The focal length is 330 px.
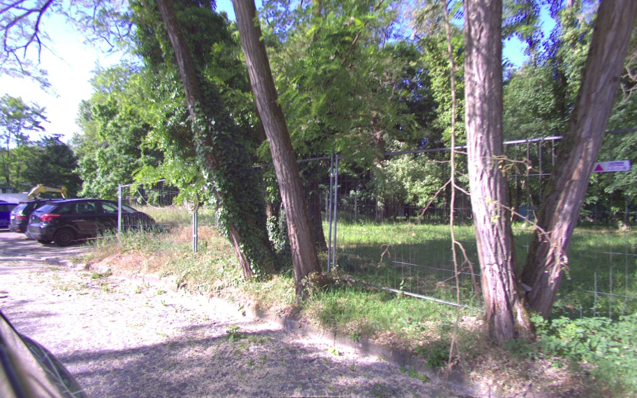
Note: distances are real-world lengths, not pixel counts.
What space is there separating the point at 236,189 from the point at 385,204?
22.0 m

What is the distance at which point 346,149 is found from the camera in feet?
15.2

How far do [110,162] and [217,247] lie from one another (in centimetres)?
3155

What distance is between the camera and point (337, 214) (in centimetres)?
498

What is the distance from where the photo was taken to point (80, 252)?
10.2 m

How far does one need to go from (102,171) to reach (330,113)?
1578 inches

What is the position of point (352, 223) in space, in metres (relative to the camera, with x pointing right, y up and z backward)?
(2.19, -1.40, -18.42)

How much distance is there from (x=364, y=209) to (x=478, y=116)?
55.3 meters

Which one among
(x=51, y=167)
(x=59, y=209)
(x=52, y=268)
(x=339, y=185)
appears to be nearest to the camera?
(x=339, y=185)

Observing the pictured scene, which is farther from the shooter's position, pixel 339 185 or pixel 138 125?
pixel 138 125

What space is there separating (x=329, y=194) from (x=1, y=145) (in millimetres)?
56935

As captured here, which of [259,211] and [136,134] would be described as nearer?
[259,211]

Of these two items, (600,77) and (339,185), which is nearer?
(600,77)

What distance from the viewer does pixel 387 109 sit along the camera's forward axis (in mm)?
4012

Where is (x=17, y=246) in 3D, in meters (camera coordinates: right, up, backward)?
(-10.50, -1.66, -11.73)

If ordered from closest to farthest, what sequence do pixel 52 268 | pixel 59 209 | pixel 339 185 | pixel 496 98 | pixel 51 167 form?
pixel 496 98 → pixel 339 185 → pixel 52 268 → pixel 59 209 → pixel 51 167

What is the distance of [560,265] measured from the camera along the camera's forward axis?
6.30 m

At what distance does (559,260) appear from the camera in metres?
6.51

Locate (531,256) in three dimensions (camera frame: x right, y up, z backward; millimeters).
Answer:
(4977, -1304, -7560)

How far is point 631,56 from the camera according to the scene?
8.18ft

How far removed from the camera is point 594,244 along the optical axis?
9.52 meters

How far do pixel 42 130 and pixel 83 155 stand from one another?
249 inches

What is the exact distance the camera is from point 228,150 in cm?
528
